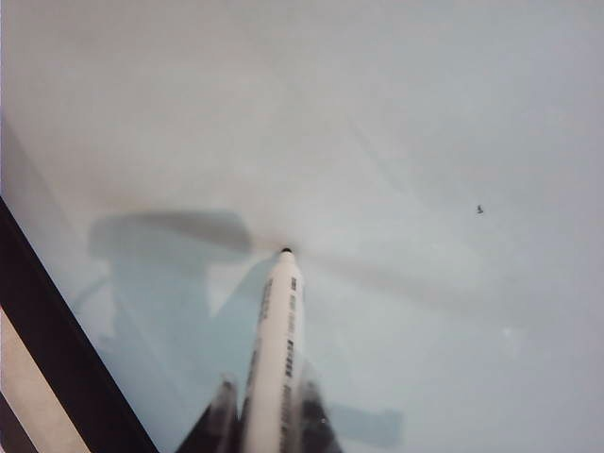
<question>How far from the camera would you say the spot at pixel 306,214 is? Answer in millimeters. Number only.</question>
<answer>173</answer>
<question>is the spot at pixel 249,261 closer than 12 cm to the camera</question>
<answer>No.</answer>
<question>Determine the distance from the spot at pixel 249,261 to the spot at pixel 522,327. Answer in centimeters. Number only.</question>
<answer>11.3</answer>
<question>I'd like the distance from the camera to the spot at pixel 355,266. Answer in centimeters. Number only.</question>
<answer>16.8</answer>
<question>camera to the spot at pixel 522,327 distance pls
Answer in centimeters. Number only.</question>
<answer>14.2</answer>
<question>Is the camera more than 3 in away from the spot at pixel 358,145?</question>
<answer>Yes.</answer>
